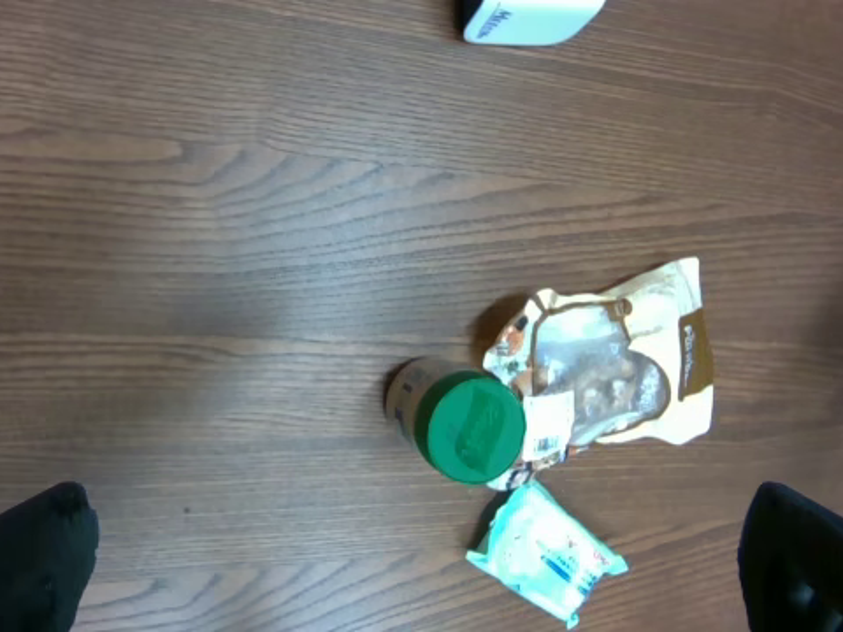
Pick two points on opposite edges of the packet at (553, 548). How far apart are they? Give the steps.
Actual size ≈ 7.0 cm
Opposite edges: (516, 591), (577, 523)
Size in pixels = √((577 - 516)² + (591 - 523)²) = 91 px
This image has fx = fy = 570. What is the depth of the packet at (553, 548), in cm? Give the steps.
Depth = focal length · actual size / size in pixels = 570 · 7.0 / 91 = 43.8 cm
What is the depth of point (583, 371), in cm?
42.4
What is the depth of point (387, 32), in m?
0.389
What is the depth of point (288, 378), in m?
0.388
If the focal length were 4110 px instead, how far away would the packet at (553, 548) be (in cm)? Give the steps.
Depth = focal length · actual size / size in pixels = 4110 · 7.0 / 91 = 316.2 cm
